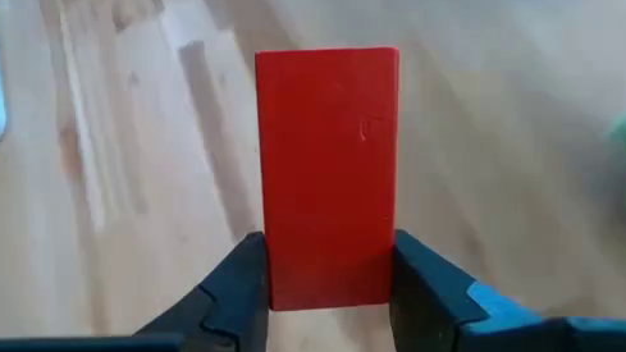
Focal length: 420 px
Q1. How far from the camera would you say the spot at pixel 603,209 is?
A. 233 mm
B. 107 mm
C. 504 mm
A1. A. 233 mm

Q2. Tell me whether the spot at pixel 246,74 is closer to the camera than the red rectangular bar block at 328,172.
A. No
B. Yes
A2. A. No

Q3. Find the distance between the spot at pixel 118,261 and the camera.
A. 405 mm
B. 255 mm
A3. B. 255 mm

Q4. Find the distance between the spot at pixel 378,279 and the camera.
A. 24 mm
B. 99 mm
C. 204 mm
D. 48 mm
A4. B. 99 mm

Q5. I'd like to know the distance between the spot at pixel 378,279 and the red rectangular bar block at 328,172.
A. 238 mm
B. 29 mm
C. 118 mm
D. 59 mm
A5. B. 29 mm

